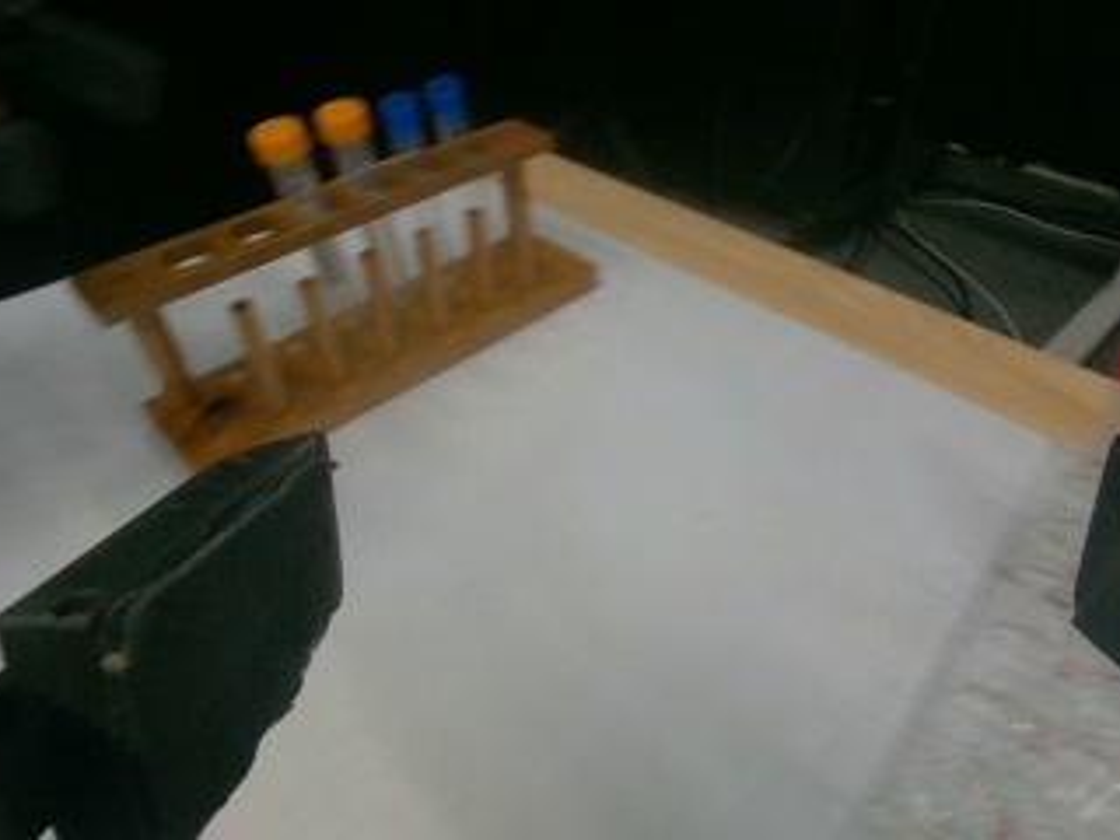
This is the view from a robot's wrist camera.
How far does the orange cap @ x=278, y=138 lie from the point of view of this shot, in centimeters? It's roughly 32.1 cm from the lens.
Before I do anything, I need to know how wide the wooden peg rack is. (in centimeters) Around 9.7 cm across.
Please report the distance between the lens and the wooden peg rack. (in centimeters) 37.3 cm or so.
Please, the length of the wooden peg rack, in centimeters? close to 19.4 cm
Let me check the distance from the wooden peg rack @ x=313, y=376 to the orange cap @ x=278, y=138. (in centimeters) About 11.1 cm apart.
